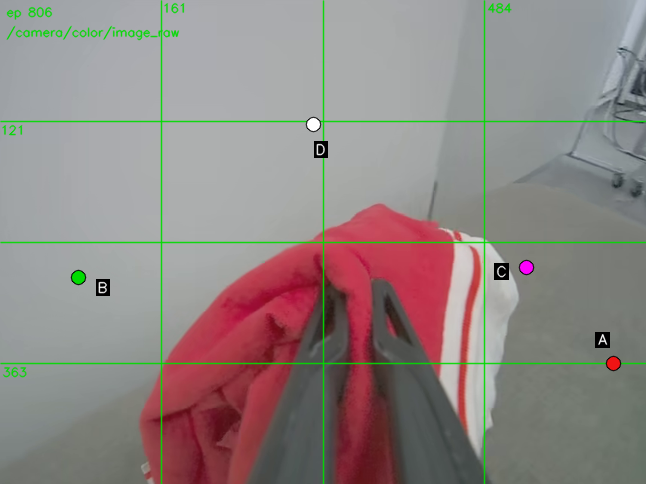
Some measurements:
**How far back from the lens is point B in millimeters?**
357 millimetres

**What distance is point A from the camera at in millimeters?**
333 millimetres

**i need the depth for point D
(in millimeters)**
417 millimetres

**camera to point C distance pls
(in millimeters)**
447 millimetres

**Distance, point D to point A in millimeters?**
393 millimetres

